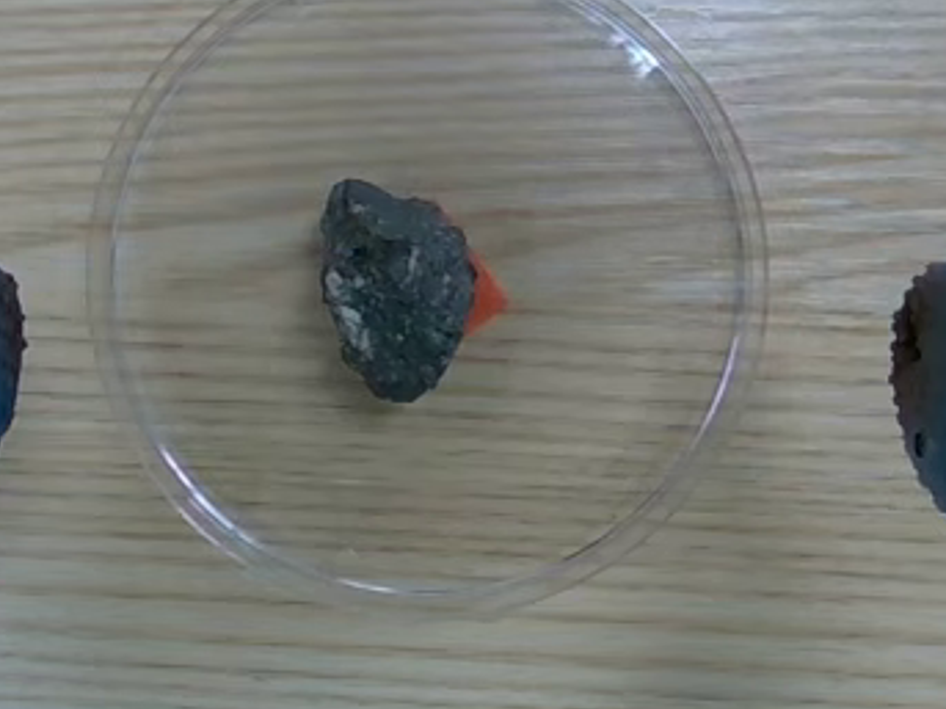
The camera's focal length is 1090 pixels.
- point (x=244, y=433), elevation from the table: 0 mm
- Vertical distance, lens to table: 155 mm
